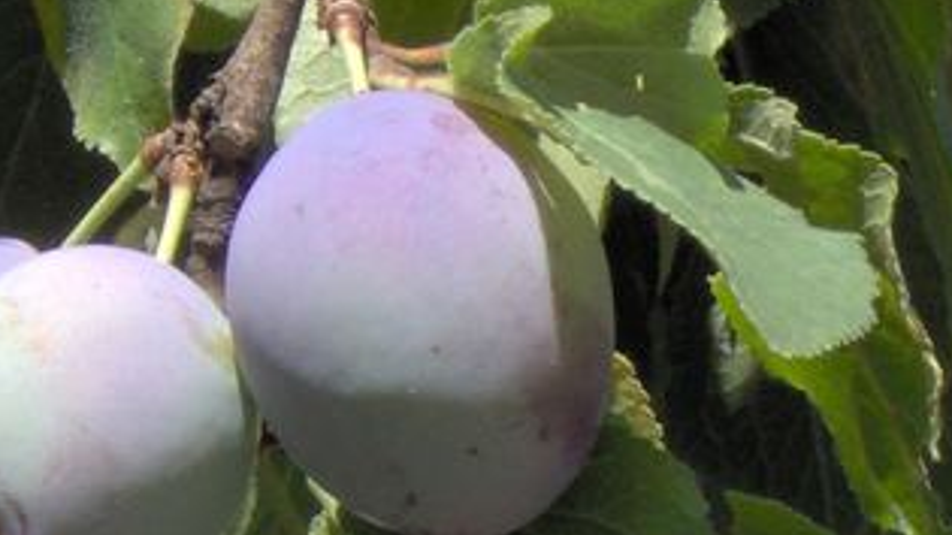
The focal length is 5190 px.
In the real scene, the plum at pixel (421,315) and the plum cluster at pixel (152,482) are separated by 1.3 inches, point to point.
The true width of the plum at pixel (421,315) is 1.5 inches.
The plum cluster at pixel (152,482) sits 20.1 inches from the camera.
